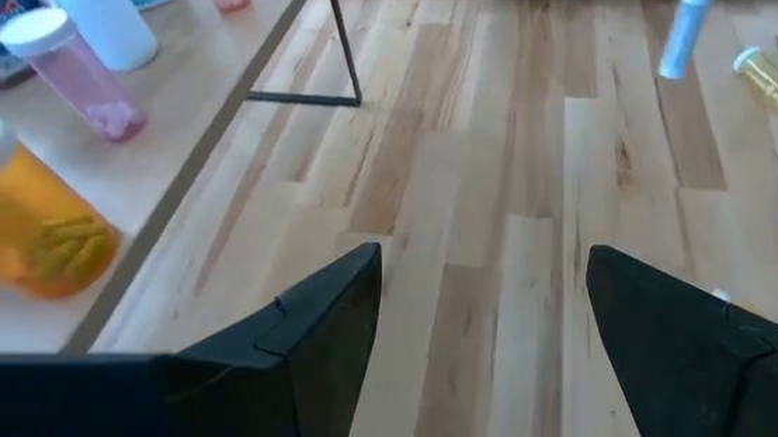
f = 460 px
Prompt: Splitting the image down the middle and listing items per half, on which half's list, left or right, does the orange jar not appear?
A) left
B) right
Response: B)

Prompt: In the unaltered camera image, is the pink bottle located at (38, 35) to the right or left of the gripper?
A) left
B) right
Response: A)

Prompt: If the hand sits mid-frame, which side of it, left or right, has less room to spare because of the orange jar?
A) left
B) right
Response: A)

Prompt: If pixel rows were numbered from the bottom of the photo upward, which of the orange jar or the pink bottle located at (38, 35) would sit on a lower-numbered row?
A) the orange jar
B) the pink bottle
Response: A)

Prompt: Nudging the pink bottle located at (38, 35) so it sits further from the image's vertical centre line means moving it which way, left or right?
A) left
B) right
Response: A)

